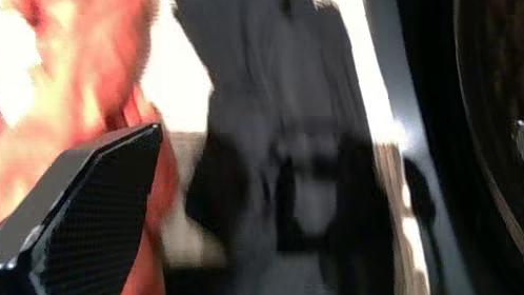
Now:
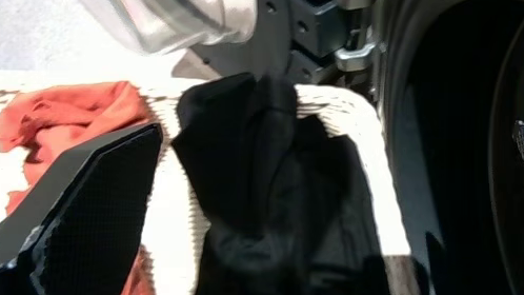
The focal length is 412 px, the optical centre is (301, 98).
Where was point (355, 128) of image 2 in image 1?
out of view
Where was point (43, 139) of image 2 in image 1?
[55, 14]
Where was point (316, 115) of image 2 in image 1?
out of view
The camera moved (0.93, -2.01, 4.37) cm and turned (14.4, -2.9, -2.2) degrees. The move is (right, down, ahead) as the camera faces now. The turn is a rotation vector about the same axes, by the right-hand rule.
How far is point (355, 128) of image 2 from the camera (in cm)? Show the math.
Same point in image 1: out of view, so can't triangulate
Depth by eye ≈ 30.7 cm
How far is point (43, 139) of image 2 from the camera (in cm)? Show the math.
Same point in image 1: (55, 14)
Lens distortion: small
Without the rotation = (55, 14) rotated by (-14.4, 2.9, 2.2) degrees = (89, 111)
Shift in x = 89 − 43 = 46 px
Pixels from centre = 89 − 301 = -212 px
Depth = (focal length × move right − pixels from centre × move ahead) / shift = (412 × 0.93 − (-212) × 4.37) / 46 = (383.16 − (-926.44)) / 46 = 1309.6 / 46 = 28.5 cm
